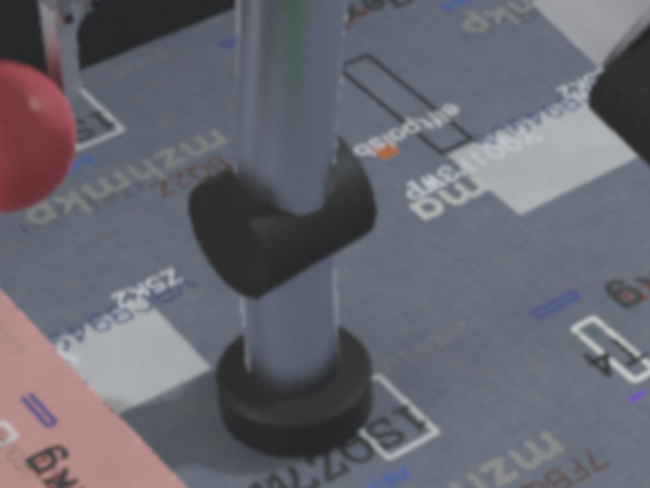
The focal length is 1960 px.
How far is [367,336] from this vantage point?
1248mm

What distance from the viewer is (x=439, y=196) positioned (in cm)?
135.2

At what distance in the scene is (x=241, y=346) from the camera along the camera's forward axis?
119.6cm

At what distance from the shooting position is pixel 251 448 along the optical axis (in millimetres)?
1172

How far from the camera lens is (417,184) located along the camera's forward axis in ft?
4.471

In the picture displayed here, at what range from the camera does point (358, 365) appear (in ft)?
3.868

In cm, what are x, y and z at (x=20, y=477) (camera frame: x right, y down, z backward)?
(-7.3, 5.6, -47.4)

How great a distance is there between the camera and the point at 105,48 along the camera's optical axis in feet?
4.862

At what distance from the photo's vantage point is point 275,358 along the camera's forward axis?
3.744ft

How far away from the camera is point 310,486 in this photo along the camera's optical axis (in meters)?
1.153

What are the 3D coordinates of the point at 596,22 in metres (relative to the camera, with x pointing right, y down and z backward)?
(0.102, -0.083, -0.733)
